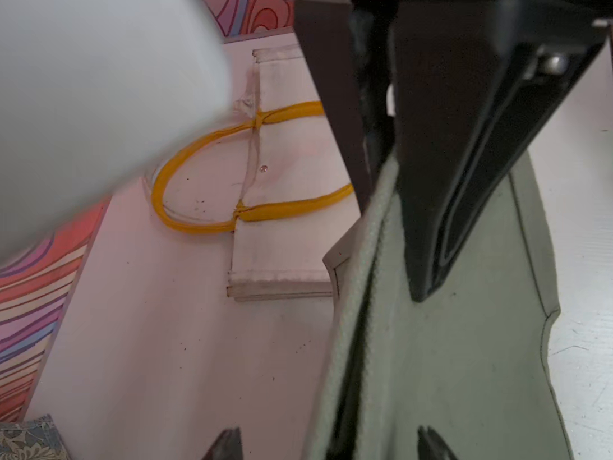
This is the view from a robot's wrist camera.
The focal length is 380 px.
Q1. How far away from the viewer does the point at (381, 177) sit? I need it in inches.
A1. About 3.8 in

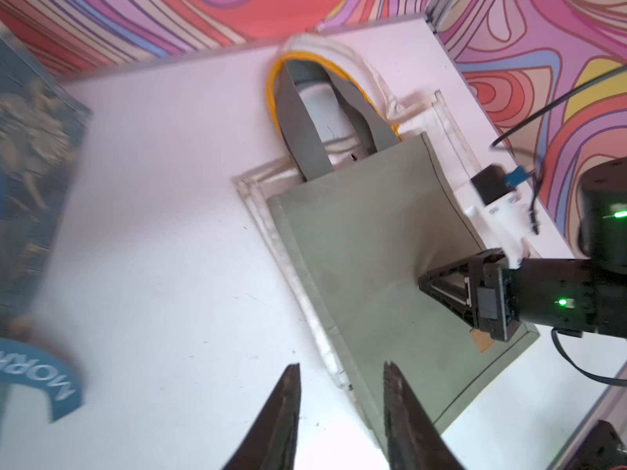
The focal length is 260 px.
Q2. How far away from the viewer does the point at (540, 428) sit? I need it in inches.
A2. About 13.4 in

